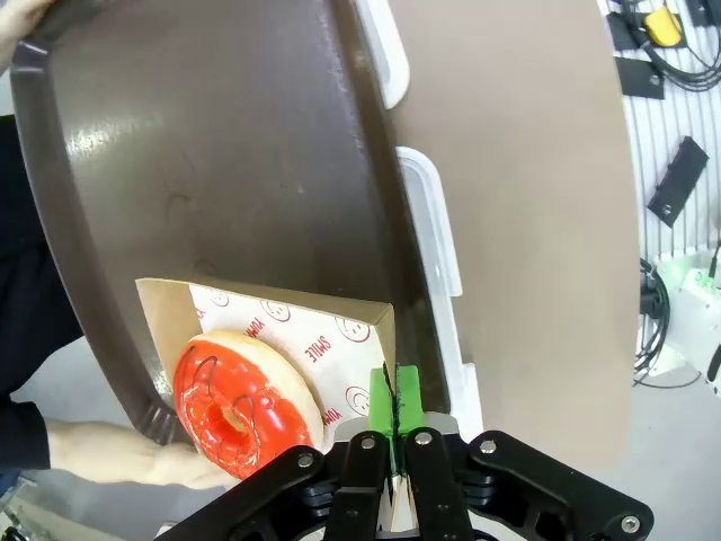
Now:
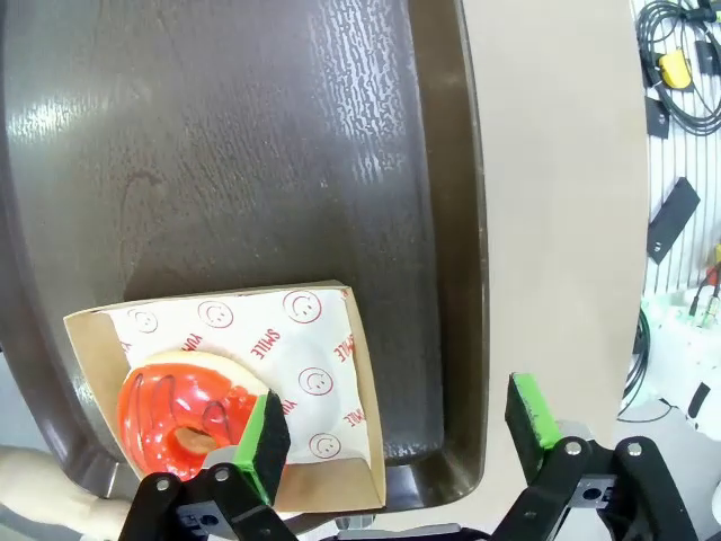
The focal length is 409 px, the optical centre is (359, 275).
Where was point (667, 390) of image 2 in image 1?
[690, 354]
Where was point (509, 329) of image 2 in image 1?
[505, 302]
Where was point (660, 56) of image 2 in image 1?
[645, 16]
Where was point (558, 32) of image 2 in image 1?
[514, 17]
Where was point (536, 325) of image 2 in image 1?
[532, 297]
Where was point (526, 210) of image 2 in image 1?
[505, 190]
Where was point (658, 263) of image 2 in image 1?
[671, 226]
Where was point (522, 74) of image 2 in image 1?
[483, 65]
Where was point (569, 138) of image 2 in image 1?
[539, 117]
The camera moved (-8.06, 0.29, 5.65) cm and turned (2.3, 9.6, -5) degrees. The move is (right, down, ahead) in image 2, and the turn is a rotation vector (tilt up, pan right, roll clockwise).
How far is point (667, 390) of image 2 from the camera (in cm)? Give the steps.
In image 1: (690, 354)
Lens distortion: too large to triangulate
Depth by eye ≈ 54.5 cm
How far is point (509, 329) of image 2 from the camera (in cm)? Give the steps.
In image 1: (505, 302)
Lens distortion: too large to triangulate
Depth by eye ≈ 45.1 cm
